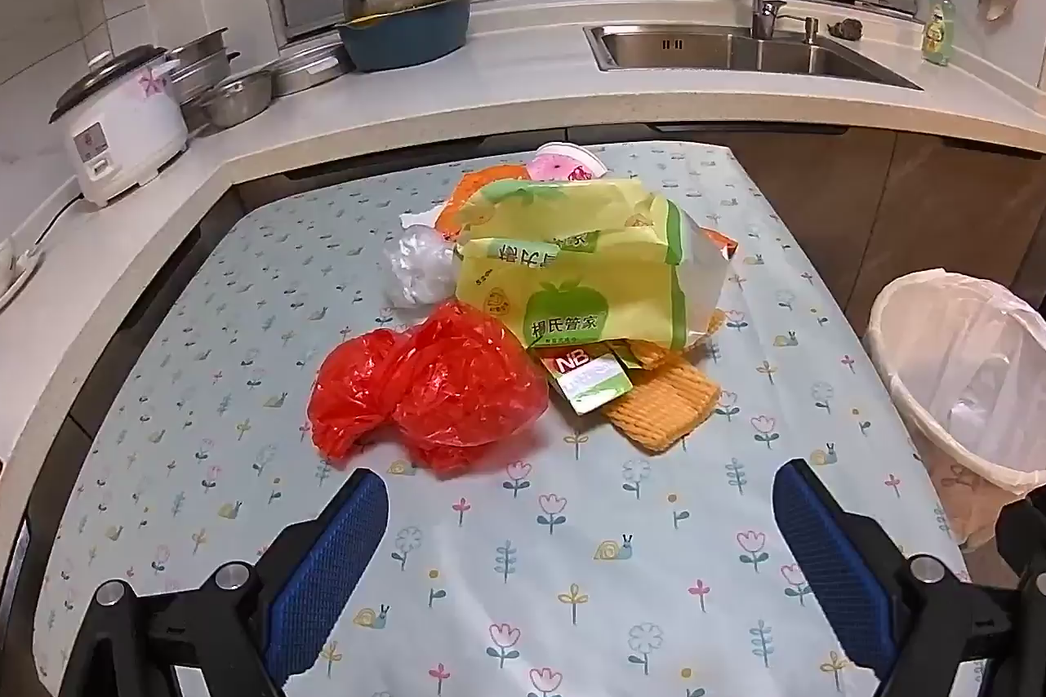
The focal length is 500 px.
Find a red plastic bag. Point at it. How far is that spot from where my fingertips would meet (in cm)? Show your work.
Where the fingertips would meet: pixel (575, 455), depth: about 13.1 cm
Red plastic bag: pixel (454, 381), depth: about 25.7 cm
Forward = object depth - fingertip depth = 25.7 - 13.1 = 12.6 cm
Right of the fingertips: about -6.4 cm
Down from the fingertips: about -0.5 cm
Distance = sqrt(forward^2 + right^2 + down^2) = sqrt(12.6^2 + (-6.4)^2 + (-0.5)^2) = 14.1 cm
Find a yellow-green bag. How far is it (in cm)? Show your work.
Location: (563, 260)
Opposite edges: (462, 260), (725, 265)
Span in the image = sqrt((725 - 462)^2 + (265 - 260)^2) = 263 px
Actual span: about 15.3 cm
Depth = focal length * actual span / span in the image = 500 * 15.3 / 263 = 29.1 cm
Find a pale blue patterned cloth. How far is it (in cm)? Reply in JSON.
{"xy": [581, 646], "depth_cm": 20.5}
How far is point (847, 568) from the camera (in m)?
0.073
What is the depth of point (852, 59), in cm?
81.8
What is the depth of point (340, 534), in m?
0.086
